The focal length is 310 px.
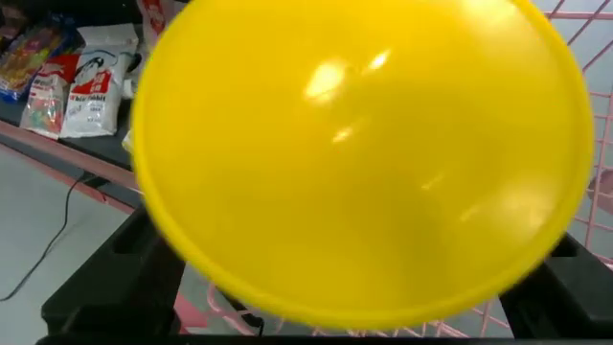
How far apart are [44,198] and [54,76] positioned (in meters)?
0.874

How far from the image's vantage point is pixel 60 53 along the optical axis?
679 millimetres

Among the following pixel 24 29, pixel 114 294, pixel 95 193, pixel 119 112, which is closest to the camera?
pixel 114 294

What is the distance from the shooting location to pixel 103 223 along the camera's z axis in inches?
42.85

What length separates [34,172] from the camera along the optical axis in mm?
1295

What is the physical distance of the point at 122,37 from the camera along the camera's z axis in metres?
0.568

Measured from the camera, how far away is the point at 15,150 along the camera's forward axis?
1.346 m

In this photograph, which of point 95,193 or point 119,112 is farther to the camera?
point 95,193

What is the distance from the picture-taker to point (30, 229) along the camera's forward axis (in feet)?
3.910

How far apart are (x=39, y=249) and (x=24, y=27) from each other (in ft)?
2.504

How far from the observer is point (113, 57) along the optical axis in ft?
1.818

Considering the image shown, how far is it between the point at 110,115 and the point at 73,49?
0.295 meters

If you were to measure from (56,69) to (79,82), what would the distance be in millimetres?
83

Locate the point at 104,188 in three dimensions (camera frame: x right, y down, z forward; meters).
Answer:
(-0.678, 0.048, 1.068)

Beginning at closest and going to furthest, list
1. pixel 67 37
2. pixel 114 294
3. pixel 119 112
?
pixel 114 294 < pixel 119 112 < pixel 67 37

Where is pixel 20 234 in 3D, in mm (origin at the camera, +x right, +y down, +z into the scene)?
(-1074, 227, 1197)

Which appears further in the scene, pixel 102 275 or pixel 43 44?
pixel 43 44

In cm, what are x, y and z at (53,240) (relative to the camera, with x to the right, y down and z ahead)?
(-90.7, 23.7, 113.9)

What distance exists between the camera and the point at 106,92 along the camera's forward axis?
532 mm

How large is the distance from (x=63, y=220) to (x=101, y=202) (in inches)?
6.93

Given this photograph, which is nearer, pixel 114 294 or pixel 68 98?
pixel 114 294

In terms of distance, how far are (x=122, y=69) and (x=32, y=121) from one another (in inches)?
9.47

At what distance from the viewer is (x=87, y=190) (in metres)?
1.109
